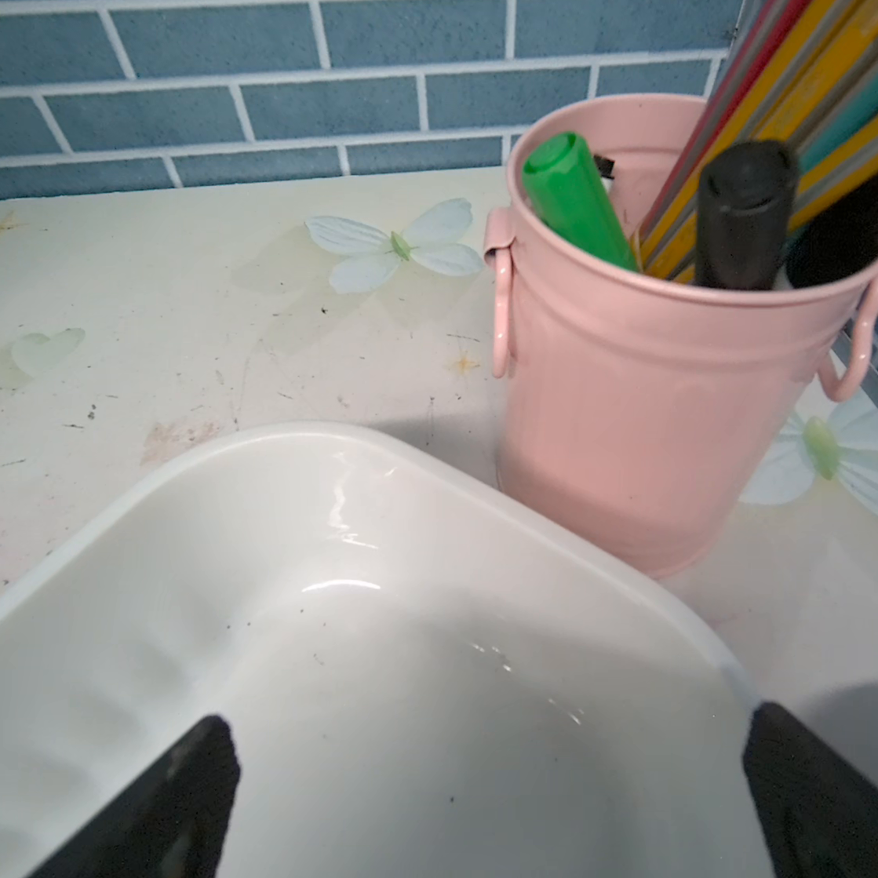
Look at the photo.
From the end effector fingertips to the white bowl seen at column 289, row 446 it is 0.095 m.
